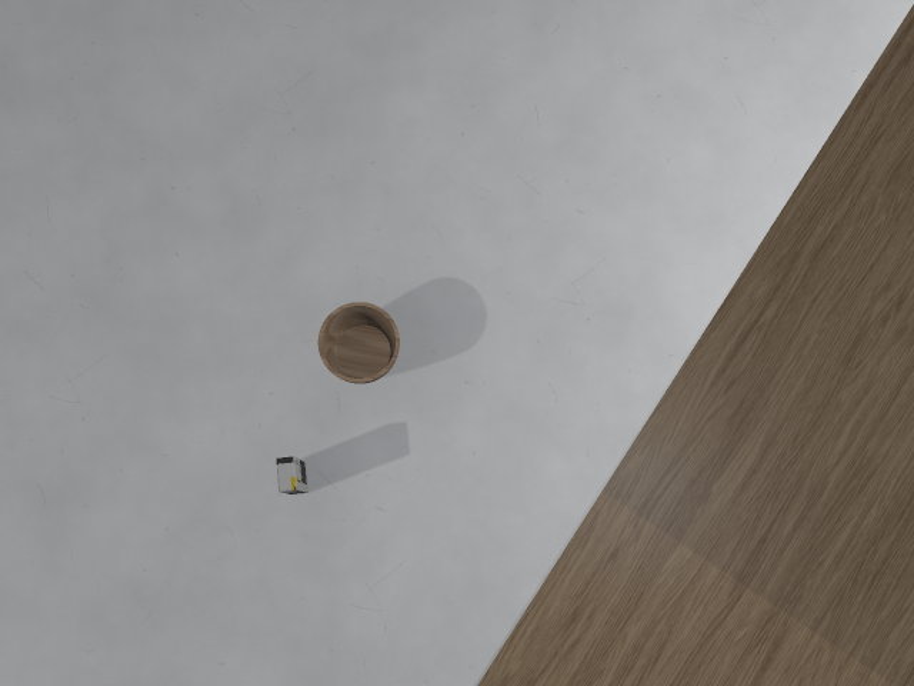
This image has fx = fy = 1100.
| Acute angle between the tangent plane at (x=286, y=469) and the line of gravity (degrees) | 89 deg |
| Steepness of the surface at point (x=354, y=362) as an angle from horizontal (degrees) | 0 deg |
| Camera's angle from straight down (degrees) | 10 deg |
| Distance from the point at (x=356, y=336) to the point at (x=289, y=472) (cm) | 10.4 cm |
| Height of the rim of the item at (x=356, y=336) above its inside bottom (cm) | 3.6 cm |
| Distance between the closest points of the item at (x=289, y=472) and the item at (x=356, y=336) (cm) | 5.3 cm |
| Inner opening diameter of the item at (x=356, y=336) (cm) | 4.4 cm |
